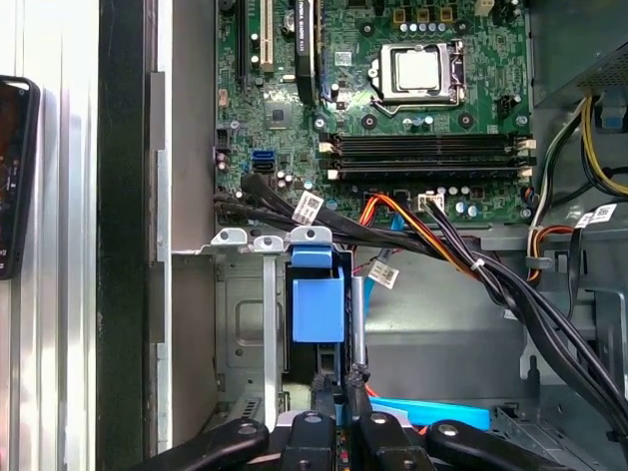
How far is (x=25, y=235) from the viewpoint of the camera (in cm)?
32.5

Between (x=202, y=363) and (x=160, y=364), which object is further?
(x=202, y=363)

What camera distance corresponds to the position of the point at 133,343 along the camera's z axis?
5.79 inches

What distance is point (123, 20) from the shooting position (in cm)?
15.2

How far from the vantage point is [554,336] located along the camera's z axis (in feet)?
0.667

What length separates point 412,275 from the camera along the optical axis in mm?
319

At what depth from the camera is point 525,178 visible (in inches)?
11.94

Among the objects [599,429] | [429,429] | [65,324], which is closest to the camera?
[429,429]

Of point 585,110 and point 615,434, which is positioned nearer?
point 615,434

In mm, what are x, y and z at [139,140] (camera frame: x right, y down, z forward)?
(-67, -36, 150)

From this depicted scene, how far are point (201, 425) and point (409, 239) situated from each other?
0.180 meters

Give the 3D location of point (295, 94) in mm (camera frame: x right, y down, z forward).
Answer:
(-15, -111, 309)

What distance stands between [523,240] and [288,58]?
233 mm

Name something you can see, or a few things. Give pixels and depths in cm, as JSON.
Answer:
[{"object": "grey metal drive cage", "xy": [248, 324], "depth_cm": 31.5}]

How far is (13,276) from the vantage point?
1.055 ft

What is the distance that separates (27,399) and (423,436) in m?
0.352

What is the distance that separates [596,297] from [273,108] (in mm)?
286

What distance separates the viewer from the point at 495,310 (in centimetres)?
31.7
